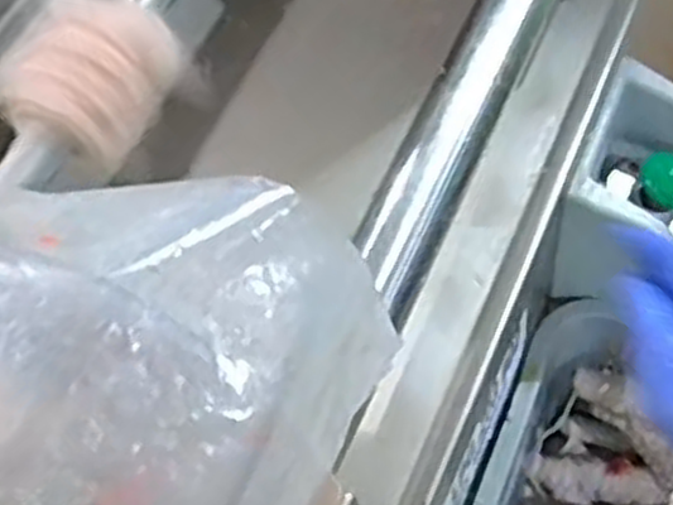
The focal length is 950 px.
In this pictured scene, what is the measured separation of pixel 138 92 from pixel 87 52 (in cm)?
2.8

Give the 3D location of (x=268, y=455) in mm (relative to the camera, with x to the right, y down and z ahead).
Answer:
(-26, 80, 378)

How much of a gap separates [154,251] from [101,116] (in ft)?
0.57

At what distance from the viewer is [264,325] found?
0.37 m

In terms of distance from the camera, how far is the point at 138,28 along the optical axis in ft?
1.78

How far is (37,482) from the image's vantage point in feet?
1.04

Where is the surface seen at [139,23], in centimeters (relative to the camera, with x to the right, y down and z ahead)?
(-9.7, -11.7, 54.3)

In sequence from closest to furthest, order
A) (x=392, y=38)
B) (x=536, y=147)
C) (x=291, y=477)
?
1. (x=291, y=477)
2. (x=536, y=147)
3. (x=392, y=38)

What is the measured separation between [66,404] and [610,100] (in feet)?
1.78

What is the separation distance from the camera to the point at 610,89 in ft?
2.41

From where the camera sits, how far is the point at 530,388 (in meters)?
0.77

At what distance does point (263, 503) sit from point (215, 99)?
18.15 inches

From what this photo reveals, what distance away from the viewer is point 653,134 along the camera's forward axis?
30.40 inches

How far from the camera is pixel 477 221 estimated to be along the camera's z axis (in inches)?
27.03

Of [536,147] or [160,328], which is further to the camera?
[536,147]

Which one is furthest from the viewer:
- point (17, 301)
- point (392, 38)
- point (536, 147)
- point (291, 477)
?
point (392, 38)

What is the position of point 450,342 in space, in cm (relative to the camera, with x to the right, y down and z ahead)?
(7.8, 6.1, 64.9)

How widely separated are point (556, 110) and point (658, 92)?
0.318 ft

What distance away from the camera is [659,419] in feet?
1.64

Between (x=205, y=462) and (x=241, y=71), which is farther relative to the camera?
(x=241, y=71)

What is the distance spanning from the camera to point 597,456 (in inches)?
36.21

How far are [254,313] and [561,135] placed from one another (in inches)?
16.12

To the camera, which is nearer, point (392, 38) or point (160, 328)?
point (160, 328)
